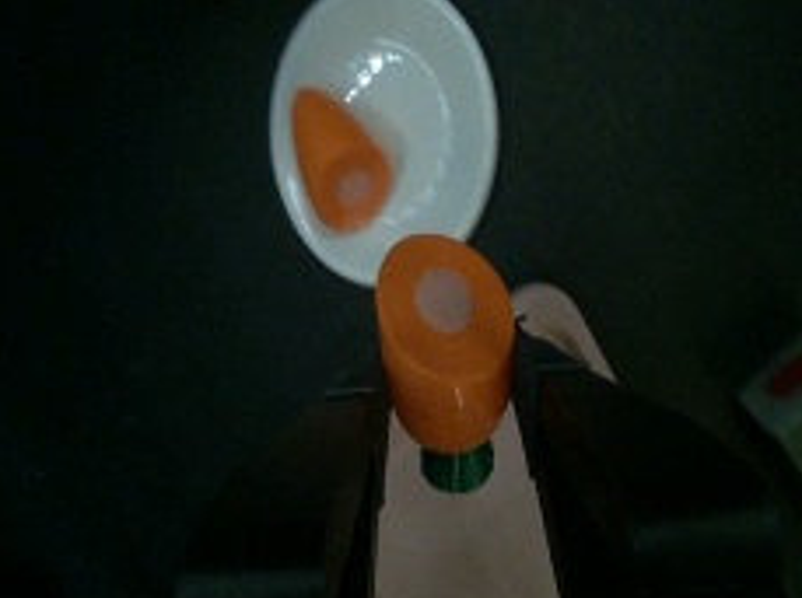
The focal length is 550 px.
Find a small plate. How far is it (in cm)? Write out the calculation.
Location: (439, 47)
Opposite edges: (274, 174), (487, 67)
Apparent size = √((487 − 274)² + (174 − 67)²) = 238 px
Actual size ≈ 11.2 cm
Distance = focal length × actual size / apparent size = 550 × 11.2 / 238 = 25.9 cm
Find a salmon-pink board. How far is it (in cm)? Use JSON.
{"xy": [478, 582], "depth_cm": 28.7}
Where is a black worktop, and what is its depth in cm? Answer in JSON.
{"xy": [688, 145], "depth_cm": 25.7}
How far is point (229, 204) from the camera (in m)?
0.29
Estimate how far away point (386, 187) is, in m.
0.27
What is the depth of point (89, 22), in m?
0.29
